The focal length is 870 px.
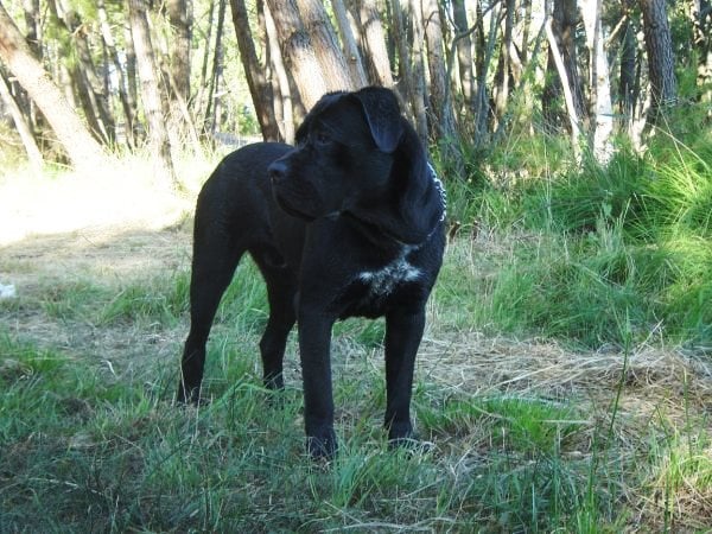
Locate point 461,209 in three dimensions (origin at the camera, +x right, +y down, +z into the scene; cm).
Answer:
(86, -47, 708)

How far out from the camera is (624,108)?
834 centimetres

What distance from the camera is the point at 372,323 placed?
4977mm

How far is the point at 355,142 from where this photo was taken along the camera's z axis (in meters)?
3.00

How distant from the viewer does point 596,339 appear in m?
4.87

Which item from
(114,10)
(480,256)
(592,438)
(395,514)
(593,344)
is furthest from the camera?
(114,10)

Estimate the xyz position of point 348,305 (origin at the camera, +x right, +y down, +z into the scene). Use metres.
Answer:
(-0.03, 0.14, 3.22)

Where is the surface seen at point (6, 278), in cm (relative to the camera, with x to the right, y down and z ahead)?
(-255, 8, 632)

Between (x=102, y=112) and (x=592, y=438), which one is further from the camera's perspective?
(x=102, y=112)

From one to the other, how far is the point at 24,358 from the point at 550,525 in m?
2.70

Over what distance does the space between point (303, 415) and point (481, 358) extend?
1.24 m

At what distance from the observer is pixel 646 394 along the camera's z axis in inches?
157

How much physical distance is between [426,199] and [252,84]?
7786 millimetres

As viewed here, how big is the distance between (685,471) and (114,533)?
1868 mm

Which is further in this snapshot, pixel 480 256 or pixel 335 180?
pixel 480 256

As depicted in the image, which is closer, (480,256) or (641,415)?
(641,415)

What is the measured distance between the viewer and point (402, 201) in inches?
122

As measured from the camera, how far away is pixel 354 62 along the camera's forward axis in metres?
6.30

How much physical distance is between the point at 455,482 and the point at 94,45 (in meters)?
18.8

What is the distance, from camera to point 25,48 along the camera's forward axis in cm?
995

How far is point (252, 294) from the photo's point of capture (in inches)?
211

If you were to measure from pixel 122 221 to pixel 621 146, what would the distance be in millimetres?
4641

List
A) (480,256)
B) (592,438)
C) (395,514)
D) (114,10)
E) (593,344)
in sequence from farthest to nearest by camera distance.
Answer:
(114,10)
(480,256)
(593,344)
(592,438)
(395,514)
